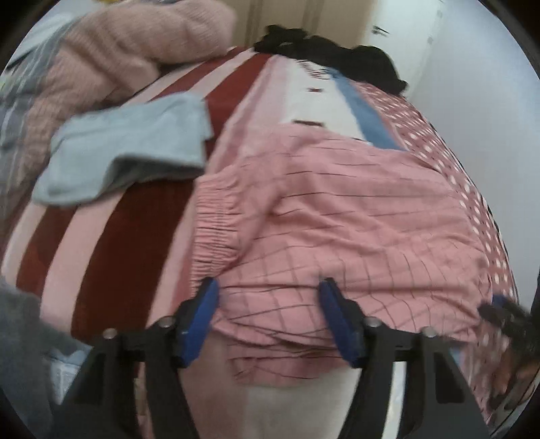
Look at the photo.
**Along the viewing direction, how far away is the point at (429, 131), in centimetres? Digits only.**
43.3

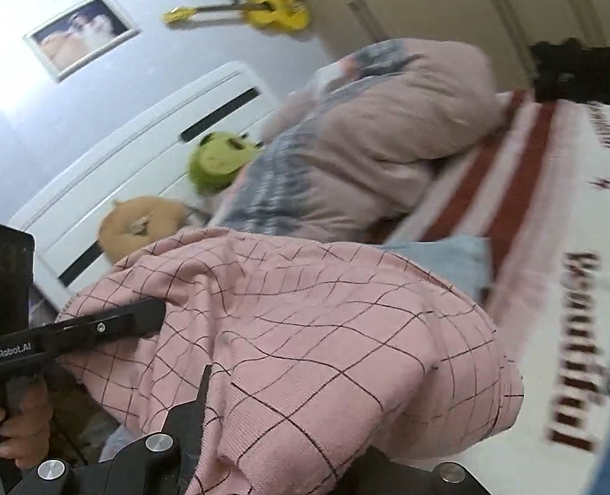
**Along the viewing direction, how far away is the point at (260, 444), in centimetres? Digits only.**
6.3

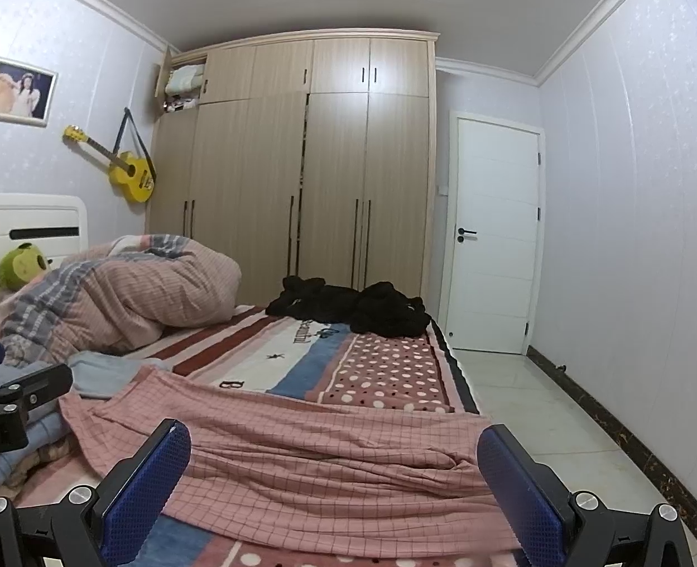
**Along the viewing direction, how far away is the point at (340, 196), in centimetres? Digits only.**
221.6

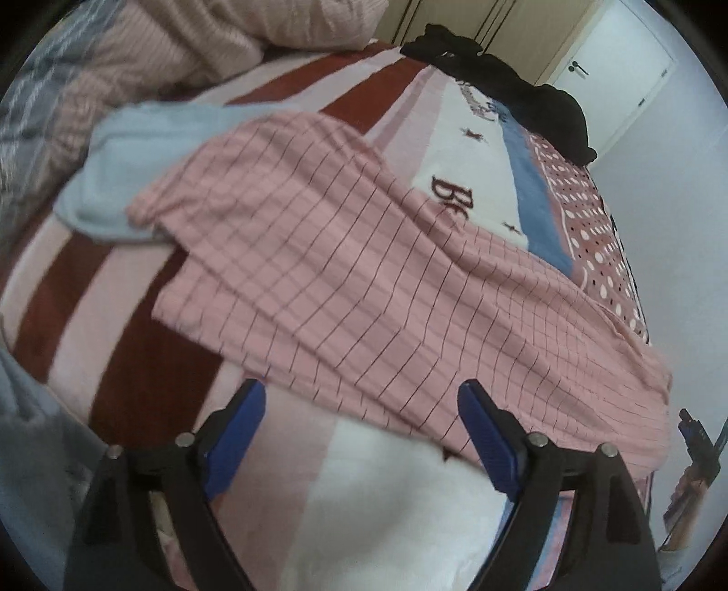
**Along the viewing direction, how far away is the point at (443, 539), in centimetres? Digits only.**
12.9

